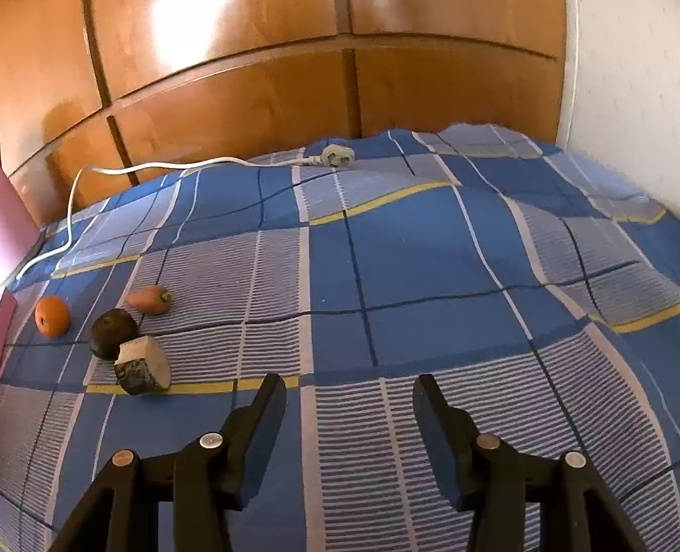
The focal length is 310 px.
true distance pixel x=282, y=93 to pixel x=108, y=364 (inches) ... 16.1
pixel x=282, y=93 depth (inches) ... 15.7
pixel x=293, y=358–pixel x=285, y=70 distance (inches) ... 15.9
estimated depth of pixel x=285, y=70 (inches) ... 14.8
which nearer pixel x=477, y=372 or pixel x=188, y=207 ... pixel x=477, y=372
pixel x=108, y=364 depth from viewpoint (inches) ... 7.0
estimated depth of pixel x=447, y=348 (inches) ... 6.5
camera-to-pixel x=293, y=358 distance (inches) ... 6.7
